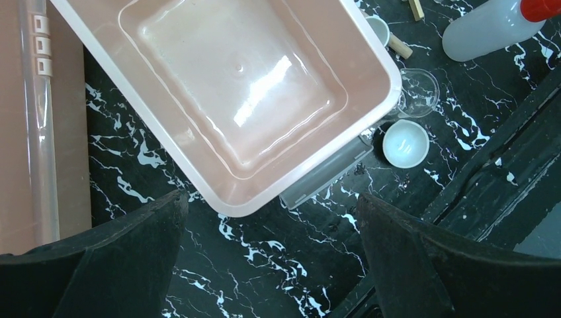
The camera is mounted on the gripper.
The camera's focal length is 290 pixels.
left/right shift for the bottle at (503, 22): right 10 inches
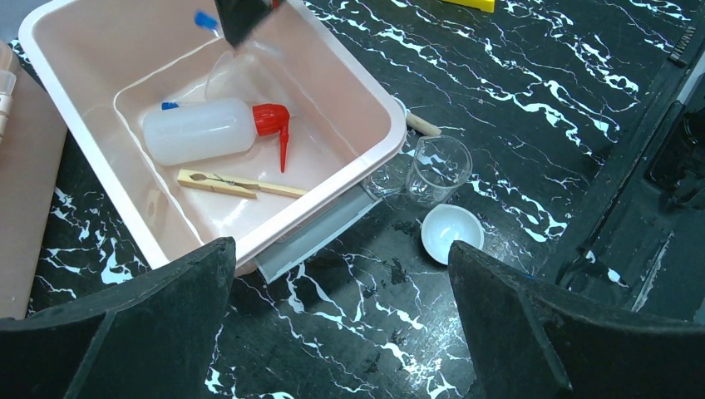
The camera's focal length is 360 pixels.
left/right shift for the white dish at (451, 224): right 5 inches
